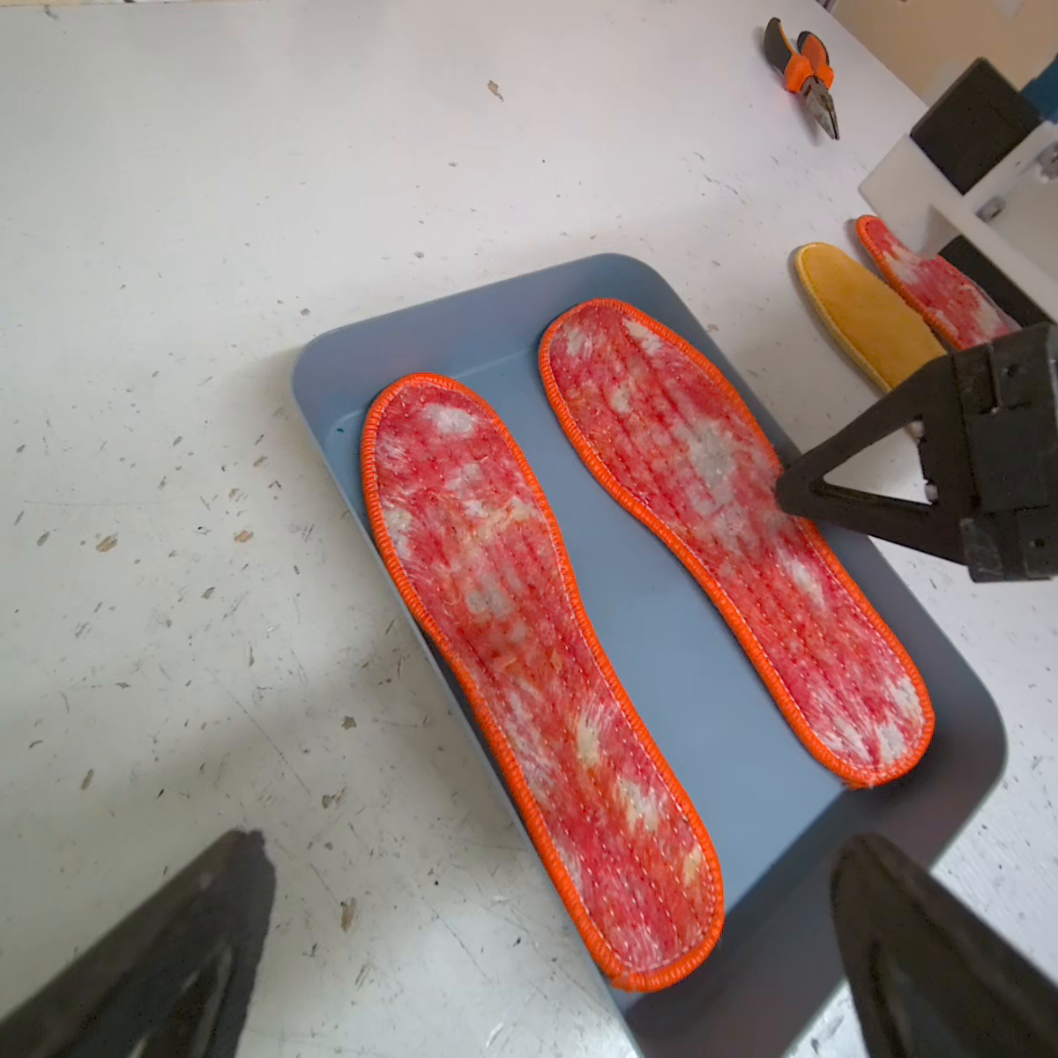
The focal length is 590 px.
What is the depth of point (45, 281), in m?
0.256
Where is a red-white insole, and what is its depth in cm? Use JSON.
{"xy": [660, 428], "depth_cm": 28.7}
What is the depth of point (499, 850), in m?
0.203
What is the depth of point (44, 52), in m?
0.314
